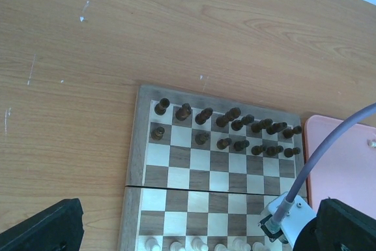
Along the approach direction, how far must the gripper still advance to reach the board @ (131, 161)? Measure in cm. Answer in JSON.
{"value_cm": 21.0}

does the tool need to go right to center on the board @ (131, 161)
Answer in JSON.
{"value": false}

